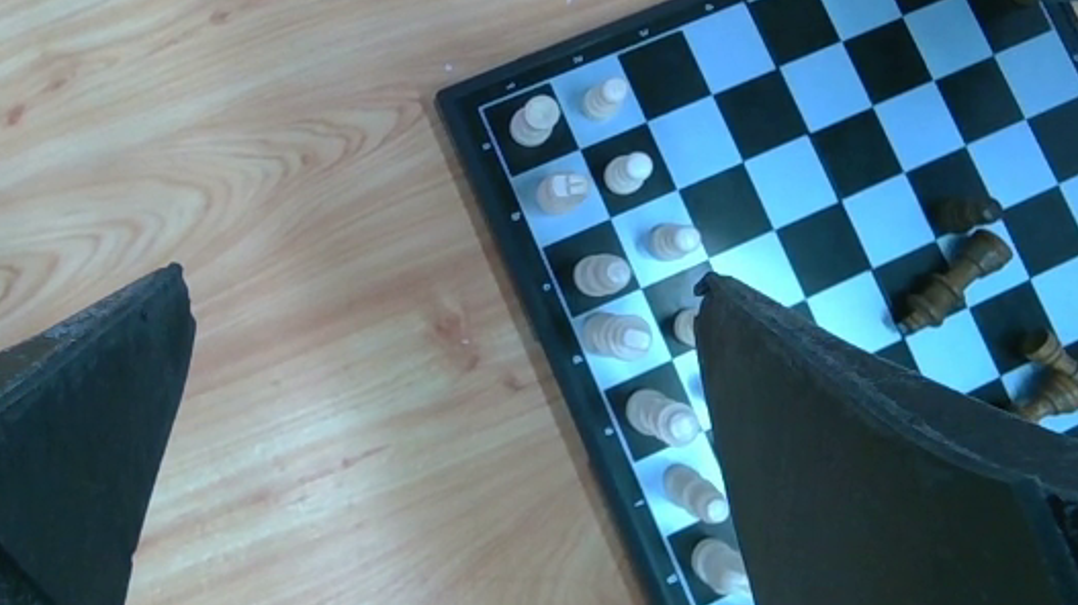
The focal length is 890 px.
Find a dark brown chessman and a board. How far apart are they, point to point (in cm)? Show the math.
Dark brown chessman: at (986, 254), depth ≈ 36.4 cm
Board: at (854, 90), depth ≈ 38.5 cm
Gap across the image ≈ 8.4 cm
Depth gap = 38.5 − 36.4 = 2.1 cm
Straight-line distance = √(gap across the image² + depth gap²) = √(8.4² + 2.1²) = 8.7 cm
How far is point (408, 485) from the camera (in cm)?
36.8
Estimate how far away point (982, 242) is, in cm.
36.7
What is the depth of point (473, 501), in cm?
36.8
